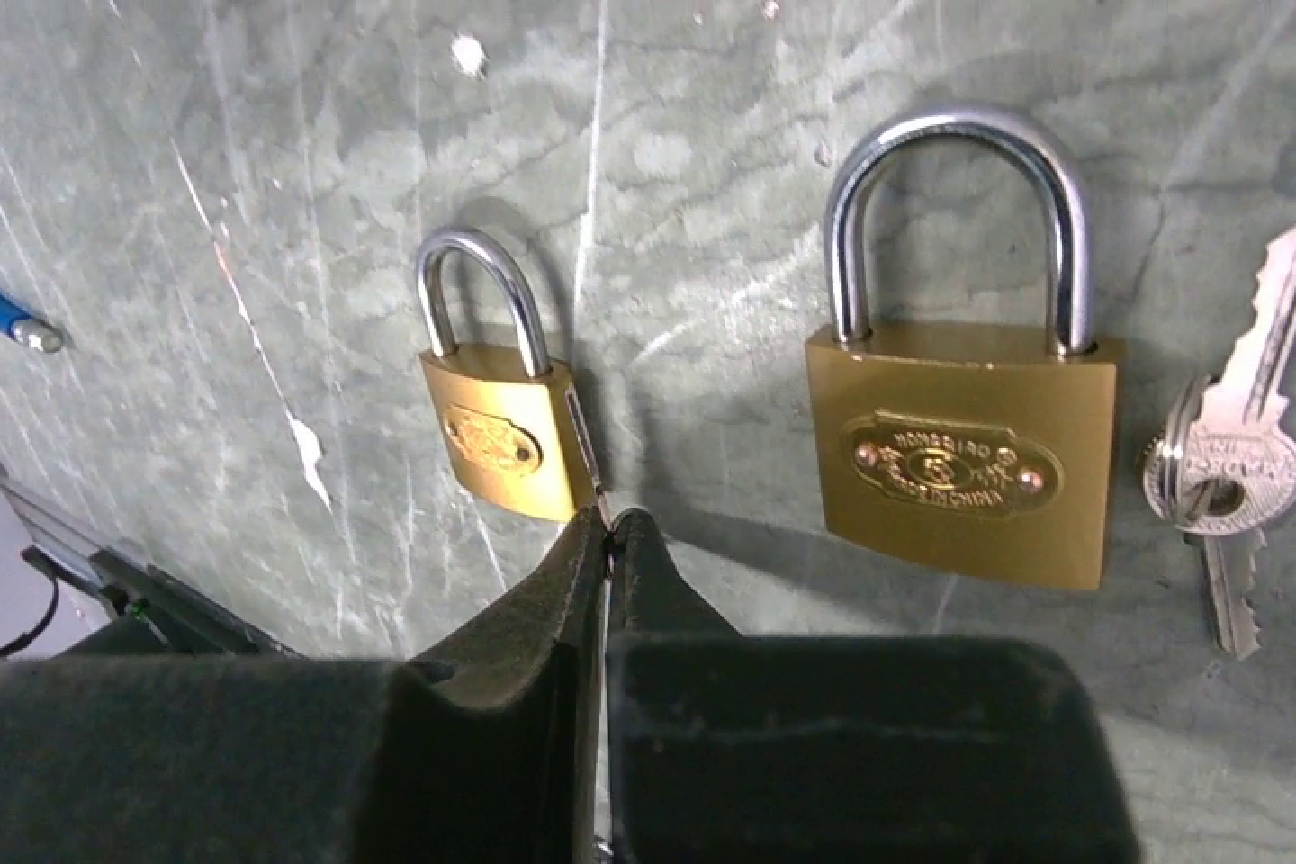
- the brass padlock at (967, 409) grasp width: 3.4 centimeters
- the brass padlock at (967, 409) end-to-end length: 5.7 centimeters
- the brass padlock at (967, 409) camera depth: 9.2 centimeters
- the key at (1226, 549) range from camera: 9.2 centimeters
